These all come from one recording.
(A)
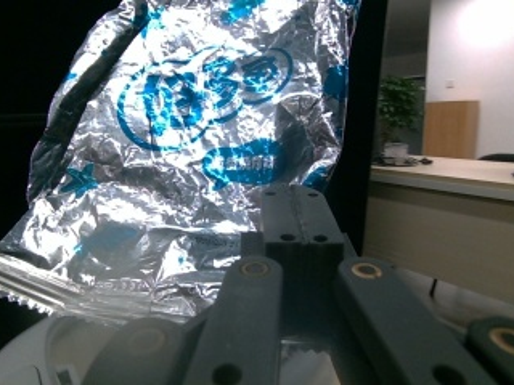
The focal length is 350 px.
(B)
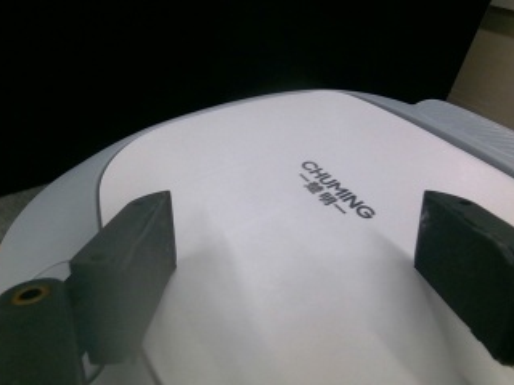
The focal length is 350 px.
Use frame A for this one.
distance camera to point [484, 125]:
410 centimetres.
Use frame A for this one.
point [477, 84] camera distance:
412 centimetres.
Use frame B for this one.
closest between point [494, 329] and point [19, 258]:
Point [494, 329].
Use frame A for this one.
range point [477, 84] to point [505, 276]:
349 centimetres.
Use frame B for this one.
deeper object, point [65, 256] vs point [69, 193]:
Point [69, 193].
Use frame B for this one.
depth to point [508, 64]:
143 centimetres.
